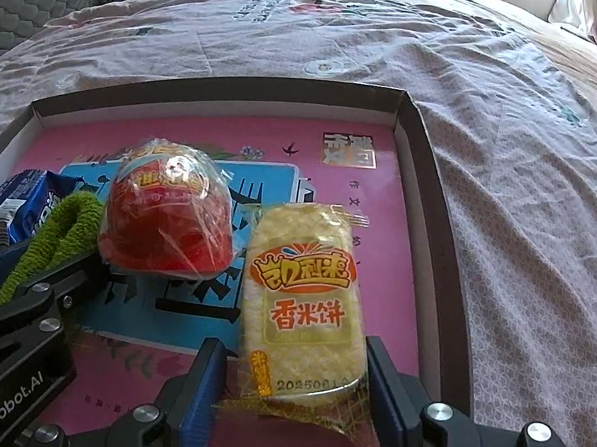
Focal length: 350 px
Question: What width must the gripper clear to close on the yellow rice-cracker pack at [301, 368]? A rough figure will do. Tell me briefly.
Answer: About 0.04 m.

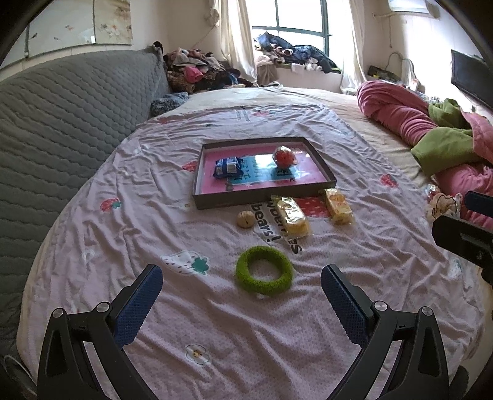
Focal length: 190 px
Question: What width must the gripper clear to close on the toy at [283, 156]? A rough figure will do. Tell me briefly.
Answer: About 0.05 m.

